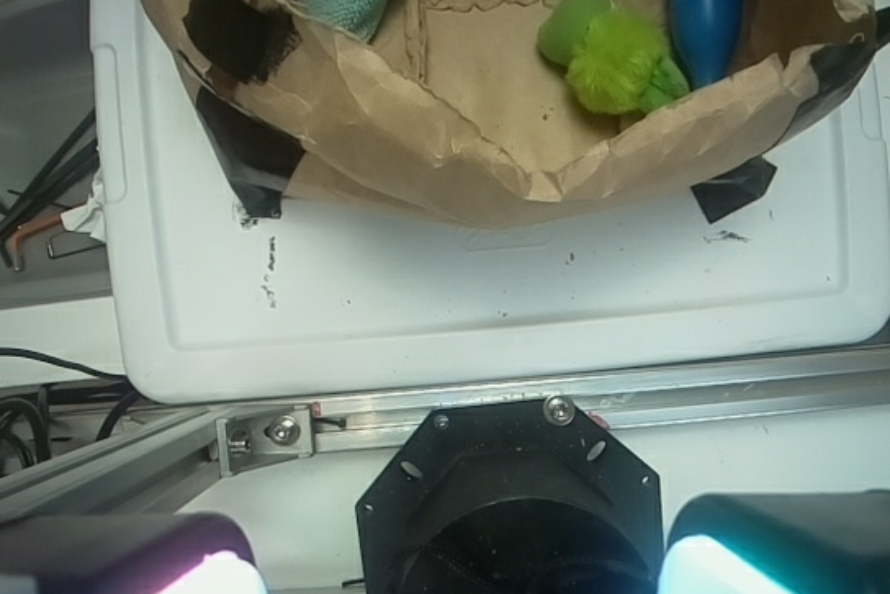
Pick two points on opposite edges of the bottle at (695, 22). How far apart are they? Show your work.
Real size ~ 3.0 cm
Edges: (671, 22), (740, 22)
Size in pixels = 740 - 671 = 69 px
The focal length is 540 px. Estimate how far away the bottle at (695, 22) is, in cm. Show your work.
Distance = focal length * real size / size in pixels = 540 * 3.0 / 69 = 23.5 cm
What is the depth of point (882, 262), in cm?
24.9
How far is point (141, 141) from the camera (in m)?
0.26
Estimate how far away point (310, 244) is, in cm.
26.1
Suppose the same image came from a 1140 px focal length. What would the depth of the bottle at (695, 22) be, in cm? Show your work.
Distance = focal length * real size / size in pixels = 1140 * 3.0 / 69 = 49.6 cm
